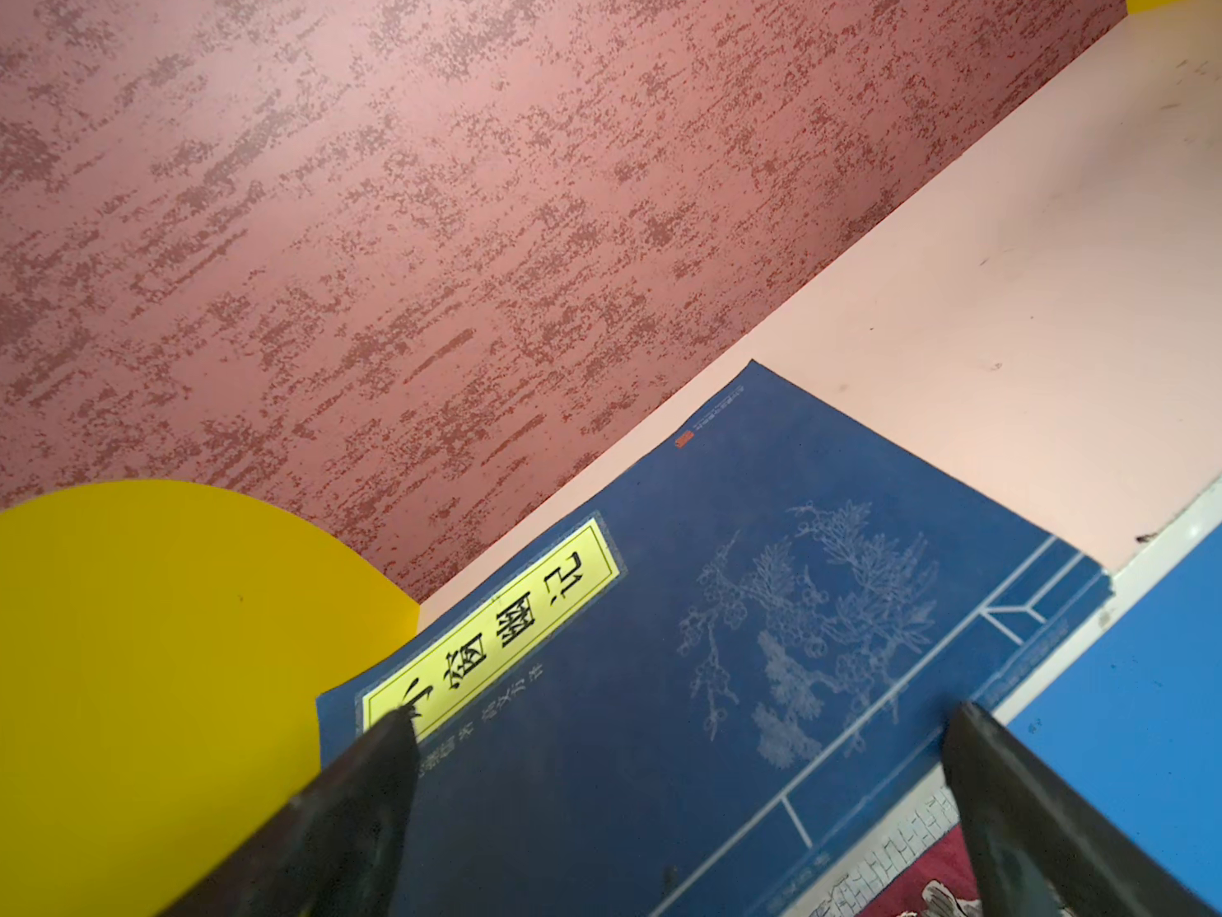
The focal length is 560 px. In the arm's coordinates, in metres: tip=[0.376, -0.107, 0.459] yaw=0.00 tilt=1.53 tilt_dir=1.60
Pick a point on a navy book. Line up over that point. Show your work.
Navy book: pixel (683, 699)
Where the gripper would land: (731, 797)
Offset right in the picture ≈ -0.008 m
Offset up in the picture ≈ 0.019 m
Picture right, in the arm's axes = (cos(yaw), sin(yaw)) = (cos(0.00), sin(0.00)) = (1.000, 0.000)
Picture up, in the arm's axes = (-sin(yaw), cos(yaw)) = (0.000, 1.000)
Move = offset right × picture right + offset up × picture up = -0.008 × (1.000, 0.000) + 0.019 × (0.000, 1.000) = (-0.008, 0.019) m
Target = tip + move = (0.376, -0.107) + (-0.008, 0.019) = (0.368, -0.088) m
Distance to move = √((-0.008)² + 0.019²) = 0.021 m
Lined up already (within 0.02 m)? 0.021 ≥ 0.02, so no
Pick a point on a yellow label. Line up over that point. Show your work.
Yellow label: pixel (552, 589)
Where the gripper would land: (731, 797)
Offset right in the picture ≈ -0.048 m
Offset up in the picture ≈ 0.064 m
Picture right, in the arm's axes = (cos(yaw), sin(yaw)) = (cos(0.00), sin(0.00)) = (1.000, 0.000)
Picture up, in the arm's axes = (-sin(yaw), cos(yaw)) = (0.000, 1.000)
Move = offset right × picture right + offset up × picture up = -0.048 × (1.000, 0.000) + 0.064 × (0.000, 1.000) = (-0.048, 0.064) m
Target = tip + move = (0.376, -0.107) + (-0.048, 0.064) = (0.328, -0.043) m
Distance to move = √((-0.048)² + 0.064²) = 0.080 m
Lined up already (within 0.02 m)? 0.080 ≥ 0.02, so no
